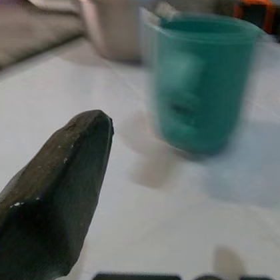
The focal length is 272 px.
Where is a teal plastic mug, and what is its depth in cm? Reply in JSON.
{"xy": [199, 82], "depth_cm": 16.8}
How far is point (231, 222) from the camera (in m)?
0.16
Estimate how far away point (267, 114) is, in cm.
28.4
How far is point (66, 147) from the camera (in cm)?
7.0
